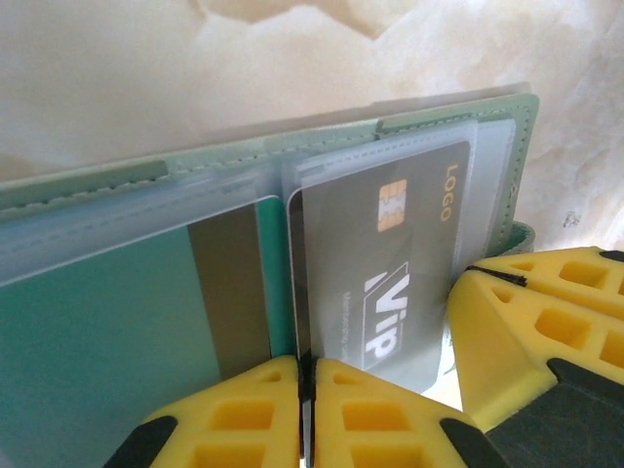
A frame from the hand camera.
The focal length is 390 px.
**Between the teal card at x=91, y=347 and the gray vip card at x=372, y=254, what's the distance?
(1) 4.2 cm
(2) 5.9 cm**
2

